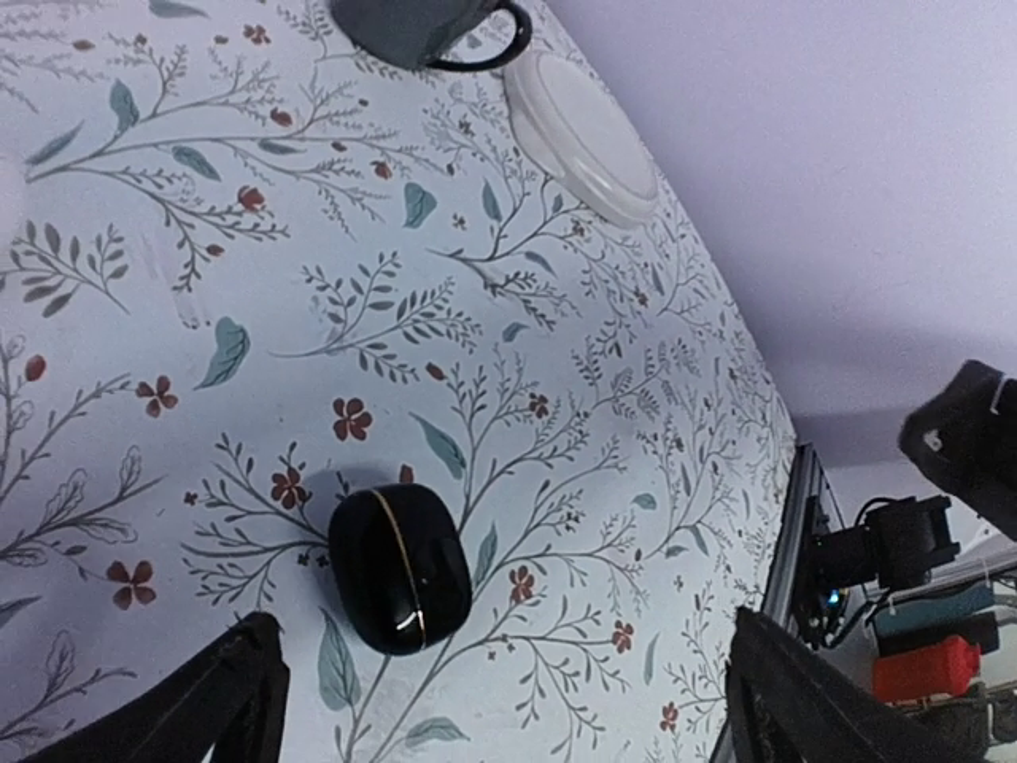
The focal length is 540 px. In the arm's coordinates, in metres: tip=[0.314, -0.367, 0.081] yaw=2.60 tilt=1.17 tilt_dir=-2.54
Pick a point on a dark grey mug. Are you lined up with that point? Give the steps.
Dark grey mug: pixel (407, 32)
Going straight down, the gripper lands at: (318, 647)
Gap right in the picture ≈ -0.030 m (measured in the arm's xy plane; from this camera angle, the point appears right of the landing spot)
Gap up in the picture ≈ 0.297 m
Picture right, in the arm's axes = (cos(yaw), sin(yaw)) = (cos(2.60), sin(2.60)) = (-0.857, 0.516)
Picture up, in the arm's axes = (-sin(yaw), cos(yaw)) = (-0.516, -0.857)
Move = gap right × picture right + gap up × picture up = -0.030 × (-0.857, 0.516) + 0.297 × (-0.516, -0.857) = (-0.128, -0.270) m
Goal = tip + move = (0.314, -0.367) + (-0.128, -0.270) = (0.186, -0.637) m
Distance to move = √((-0.128)² + (-0.270)²) = 0.299 m
Lined up (within 0.02 m)? 0.299 ≥ 0.02, so no
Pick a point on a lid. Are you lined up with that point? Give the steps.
Lid: pixel (569, 126)
Going straight down, the gripper lands at: (318, 647)
Gap right in the picture ≈ 0.110 m
Gap up in the picture ≈ 0.343 m
Picture right, in the arm's axes = (cos(yaw), sin(yaw)) = (cos(2.60), sin(2.60)) = (-0.857, 0.516)
Picture up, in the arm's axes = (-sin(yaw), cos(yaw)) = (-0.516, -0.857)
Move = gap right × picture right + gap up × picture up = 0.110 × (-0.857, 0.516) + 0.343 × (-0.516, -0.857) = (-0.271, -0.237) m
Goal = tip + move = (0.314, -0.367) + (-0.271, -0.237) = (0.043, -0.604) m
Distance to move = √((-0.271)² + (-0.237)²) = 0.360 m
Lined up (within 0.02 m)? 0.360 ≥ 0.02, so no
